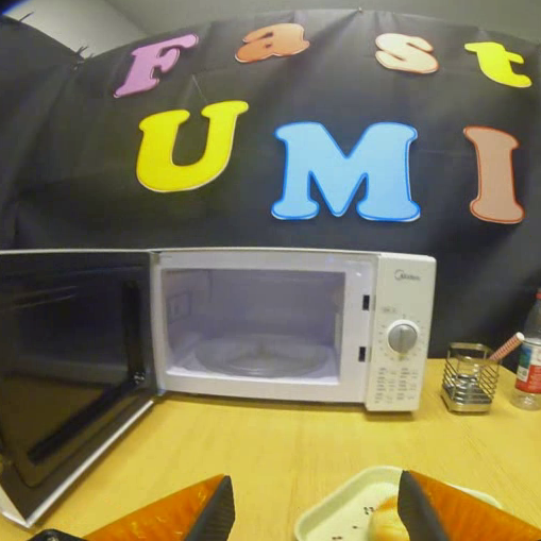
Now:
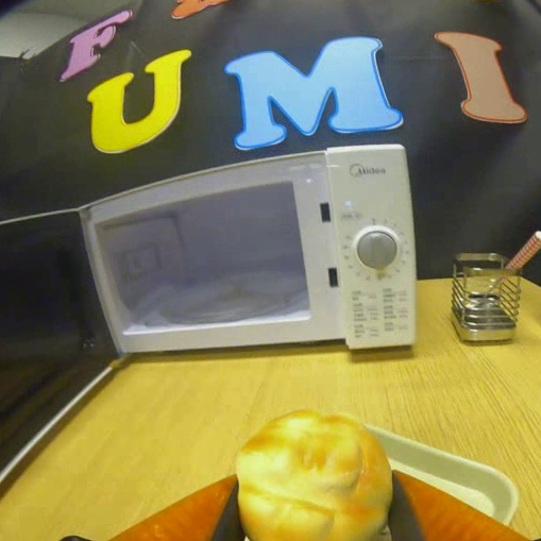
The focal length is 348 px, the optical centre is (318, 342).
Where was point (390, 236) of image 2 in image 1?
[414, 329]
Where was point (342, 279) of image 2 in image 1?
[372, 356]
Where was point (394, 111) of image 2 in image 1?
[414, 204]
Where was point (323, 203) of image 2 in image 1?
[366, 295]
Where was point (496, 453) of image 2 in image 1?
[482, 488]
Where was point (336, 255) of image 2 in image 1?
[369, 337]
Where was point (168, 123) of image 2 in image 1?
[215, 175]
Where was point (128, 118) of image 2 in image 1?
[176, 159]
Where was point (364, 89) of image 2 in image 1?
[392, 179]
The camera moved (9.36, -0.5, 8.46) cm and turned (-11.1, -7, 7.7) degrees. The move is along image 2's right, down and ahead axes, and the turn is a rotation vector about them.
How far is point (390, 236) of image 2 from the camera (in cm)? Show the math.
Match in image 1: (414, 329)
Lens distortion: too large to triangulate
Estimated depth ≈ 30.9 cm
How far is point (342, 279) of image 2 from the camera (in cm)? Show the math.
Match in image 1: (372, 356)
Lens distortion: too large to triangulate
Estimated depth ≈ 33.5 cm
